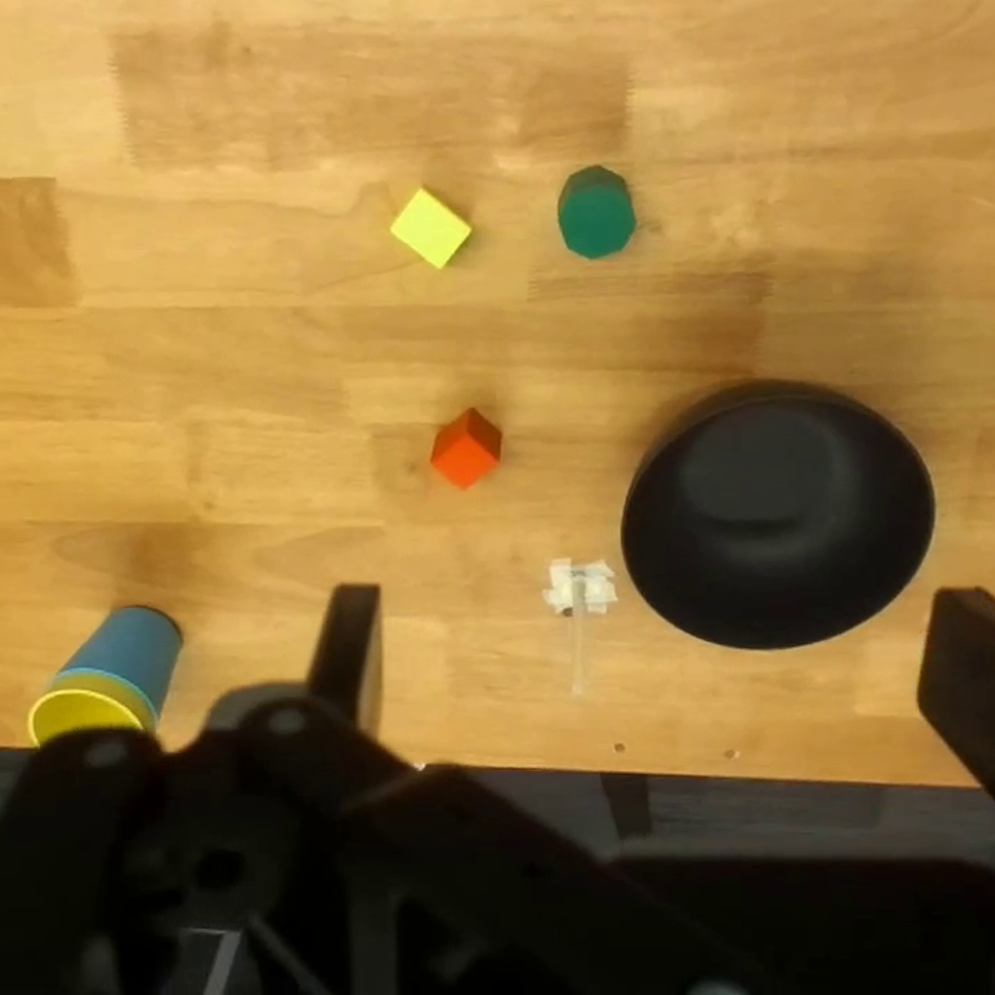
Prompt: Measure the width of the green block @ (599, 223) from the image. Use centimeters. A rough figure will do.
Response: Best guess: 4 cm.

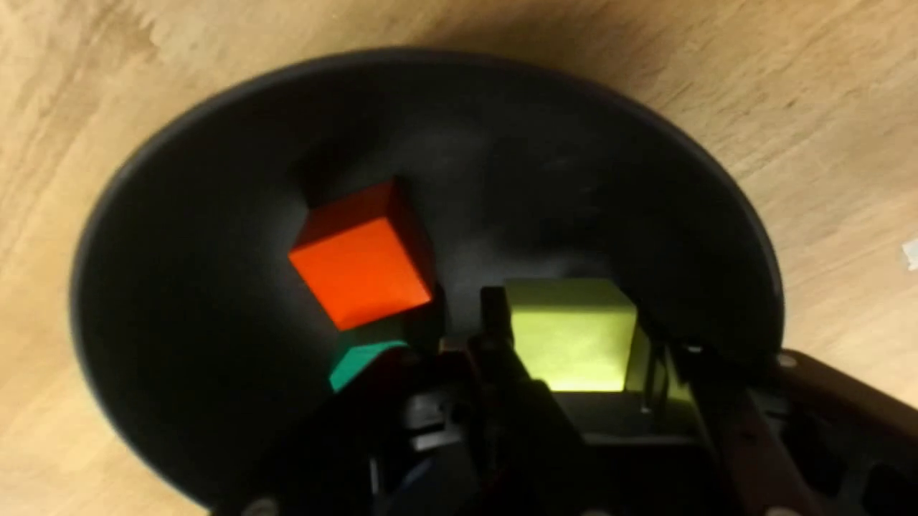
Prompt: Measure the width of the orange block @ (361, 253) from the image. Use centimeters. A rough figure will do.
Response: Best guess: 4 cm.

